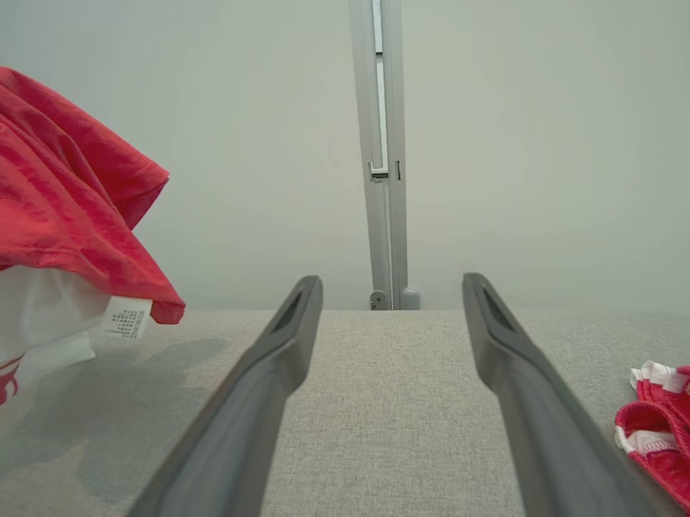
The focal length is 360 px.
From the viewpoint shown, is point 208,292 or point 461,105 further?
point 208,292

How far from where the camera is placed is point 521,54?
20.66 inches

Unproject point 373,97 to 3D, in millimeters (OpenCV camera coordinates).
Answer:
(49, -274, 596)

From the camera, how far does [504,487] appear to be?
0.22 m

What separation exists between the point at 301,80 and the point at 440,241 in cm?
38.1

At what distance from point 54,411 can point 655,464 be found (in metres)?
0.48

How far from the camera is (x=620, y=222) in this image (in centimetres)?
58.7

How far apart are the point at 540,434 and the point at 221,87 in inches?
27.99

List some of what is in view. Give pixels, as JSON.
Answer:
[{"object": "printed label", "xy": [126, 319]}]

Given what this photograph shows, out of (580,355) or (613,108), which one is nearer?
(580,355)

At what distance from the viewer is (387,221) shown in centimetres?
68.4

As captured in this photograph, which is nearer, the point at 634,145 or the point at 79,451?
the point at 79,451

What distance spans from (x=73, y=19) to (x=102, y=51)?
0.07m

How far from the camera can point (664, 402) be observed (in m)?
0.24

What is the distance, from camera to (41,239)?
0.643 feet

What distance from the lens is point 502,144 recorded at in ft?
1.91

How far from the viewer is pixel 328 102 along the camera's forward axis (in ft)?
2.00

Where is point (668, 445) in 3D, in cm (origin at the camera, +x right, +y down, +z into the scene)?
(21.5, 12.5, 21.0)
